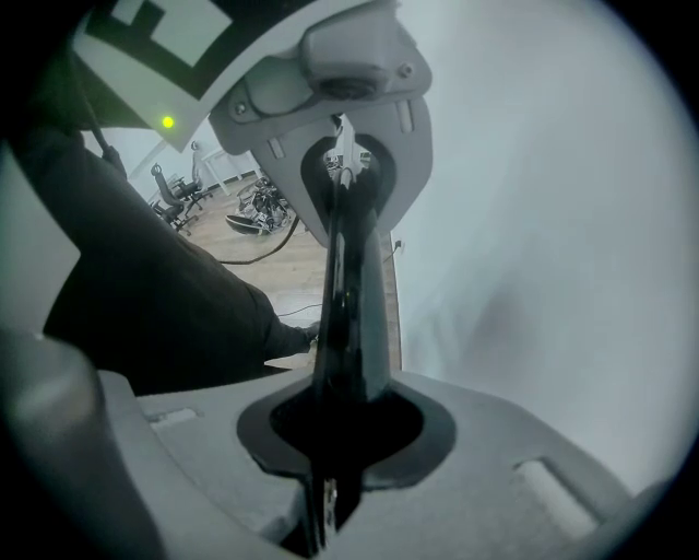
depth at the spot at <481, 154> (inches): 8.3
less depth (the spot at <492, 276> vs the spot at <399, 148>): spot at <399, 148>
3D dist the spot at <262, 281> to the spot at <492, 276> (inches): 70.6
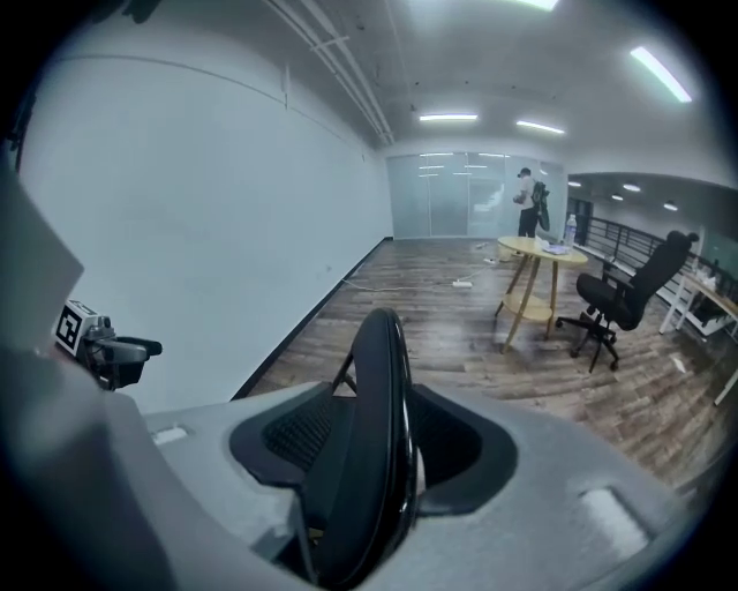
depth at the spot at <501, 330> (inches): 47.8
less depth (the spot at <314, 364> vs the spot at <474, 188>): spot at <314, 364>
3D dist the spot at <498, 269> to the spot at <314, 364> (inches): 106.2
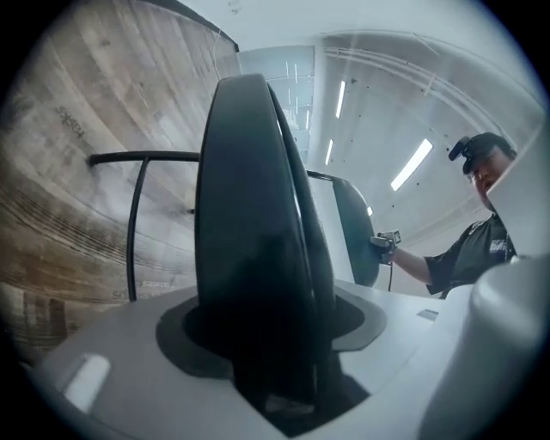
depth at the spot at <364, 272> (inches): 15.8
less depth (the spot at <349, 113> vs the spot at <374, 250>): spot at <374, 250>
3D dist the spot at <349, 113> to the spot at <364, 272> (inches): 214.2
